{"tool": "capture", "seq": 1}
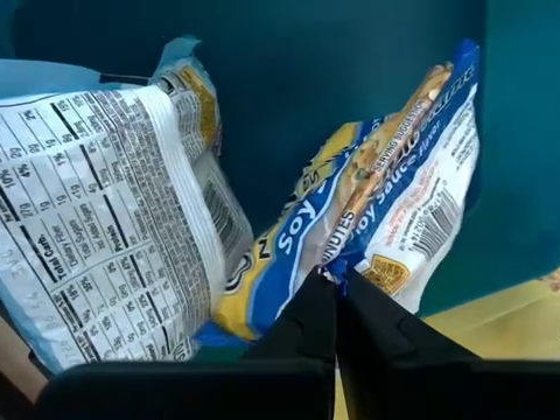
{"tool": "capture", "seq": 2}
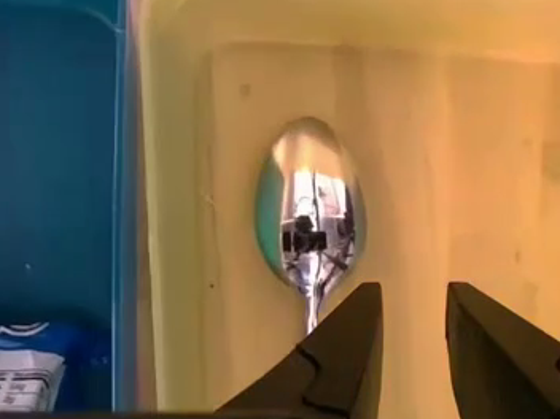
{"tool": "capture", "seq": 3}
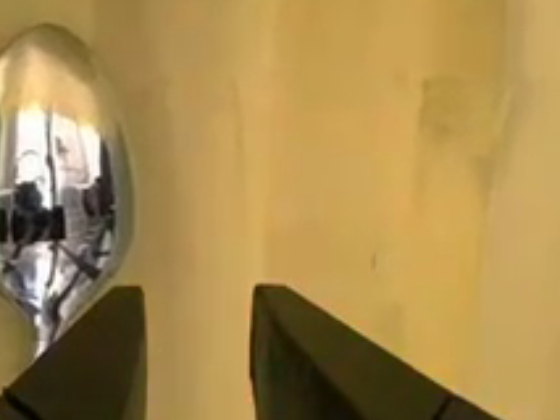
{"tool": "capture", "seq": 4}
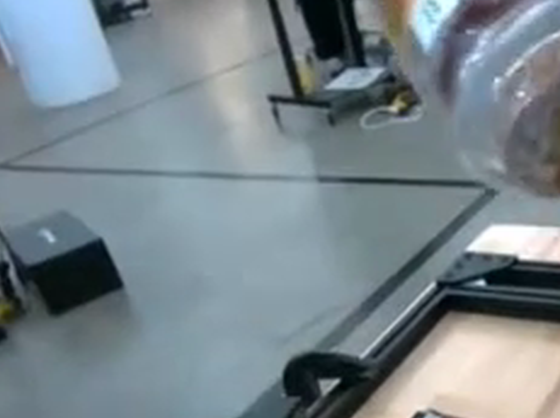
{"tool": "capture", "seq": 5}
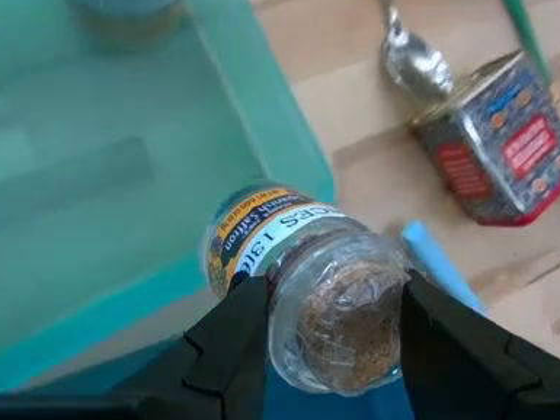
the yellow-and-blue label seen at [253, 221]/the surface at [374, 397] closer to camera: the yellow-and-blue label seen at [253, 221]
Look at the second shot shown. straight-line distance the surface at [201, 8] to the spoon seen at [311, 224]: 74 millimeters
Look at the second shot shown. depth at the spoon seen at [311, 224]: 177 millimeters
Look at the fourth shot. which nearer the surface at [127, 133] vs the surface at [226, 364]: the surface at [226, 364]
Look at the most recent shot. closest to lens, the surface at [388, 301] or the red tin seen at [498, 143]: the surface at [388, 301]
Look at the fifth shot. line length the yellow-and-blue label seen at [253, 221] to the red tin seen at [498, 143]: 190 millimeters
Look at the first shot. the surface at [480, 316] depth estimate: 203 millimeters
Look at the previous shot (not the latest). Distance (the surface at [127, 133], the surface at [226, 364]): 2753 millimeters
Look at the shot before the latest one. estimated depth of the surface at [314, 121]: 4492 millimeters
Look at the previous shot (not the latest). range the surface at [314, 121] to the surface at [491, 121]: 4405 millimeters
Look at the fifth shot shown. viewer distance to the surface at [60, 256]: 237 millimeters
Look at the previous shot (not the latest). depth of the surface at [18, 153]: 4915 millimeters
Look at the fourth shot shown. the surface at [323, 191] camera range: 3468 millimeters
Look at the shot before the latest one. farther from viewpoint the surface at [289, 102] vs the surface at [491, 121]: the surface at [289, 102]
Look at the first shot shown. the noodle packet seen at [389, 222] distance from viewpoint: 106 millimeters
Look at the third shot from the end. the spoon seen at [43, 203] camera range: 171 millimeters
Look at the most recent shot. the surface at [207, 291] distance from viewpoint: 257 millimeters
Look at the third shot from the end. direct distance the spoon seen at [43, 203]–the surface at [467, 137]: 125 millimeters
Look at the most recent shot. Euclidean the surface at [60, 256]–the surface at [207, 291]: 76 millimeters
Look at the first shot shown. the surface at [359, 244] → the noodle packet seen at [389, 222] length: 11 millimeters
